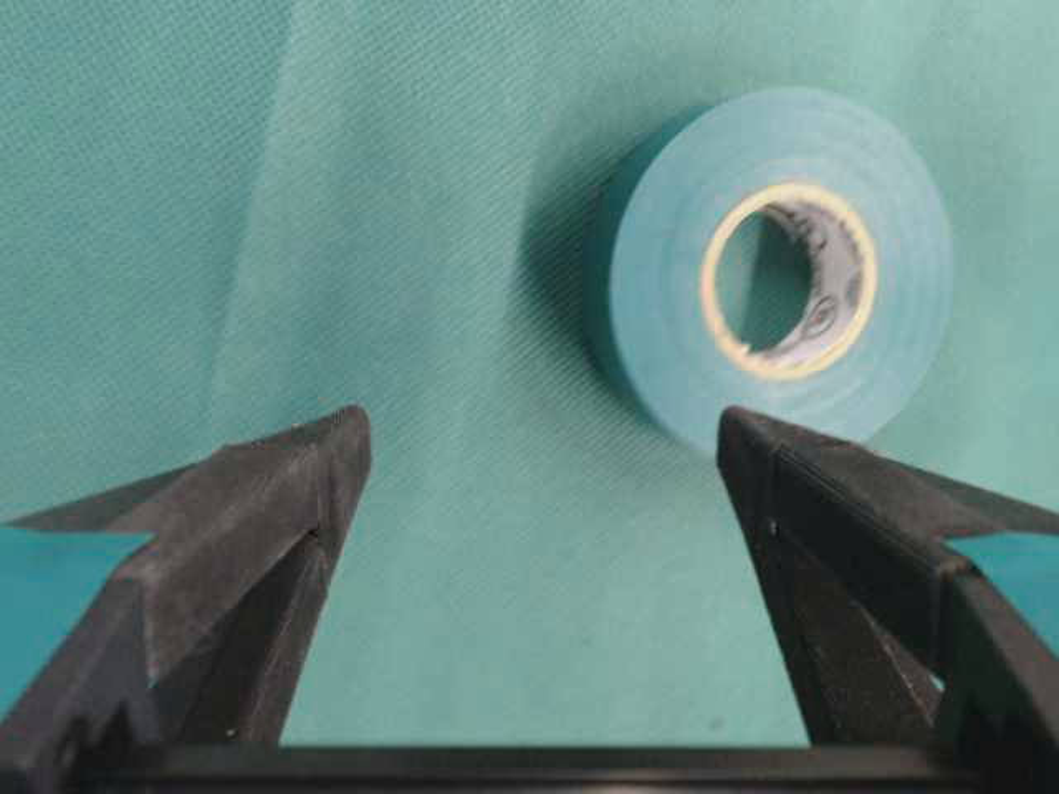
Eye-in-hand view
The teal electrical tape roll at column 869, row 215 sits 208 millimeters from the camera.
